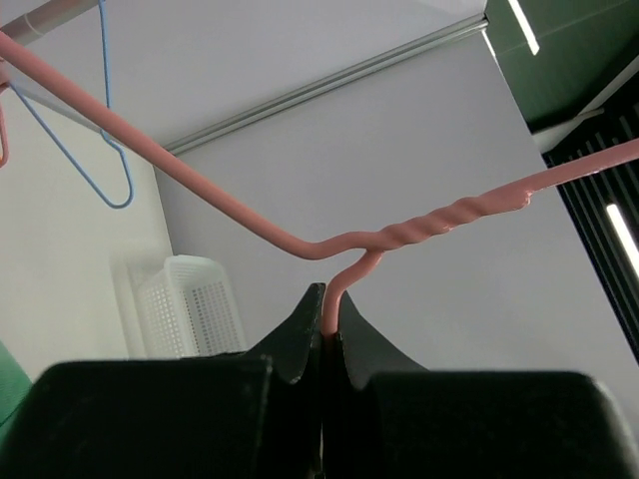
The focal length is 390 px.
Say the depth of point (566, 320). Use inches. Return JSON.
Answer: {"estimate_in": 33.0}
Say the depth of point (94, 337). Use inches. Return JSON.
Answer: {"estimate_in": 26.6}
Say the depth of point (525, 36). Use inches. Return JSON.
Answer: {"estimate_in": 64.2}
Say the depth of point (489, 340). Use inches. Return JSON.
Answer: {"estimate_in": 34.0}
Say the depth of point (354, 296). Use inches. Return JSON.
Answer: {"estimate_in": 37.1}
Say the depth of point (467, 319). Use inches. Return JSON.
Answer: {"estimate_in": 34.6}
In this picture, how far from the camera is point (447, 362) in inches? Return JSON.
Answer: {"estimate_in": 34.5}
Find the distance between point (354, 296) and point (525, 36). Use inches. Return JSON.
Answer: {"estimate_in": 56.8}
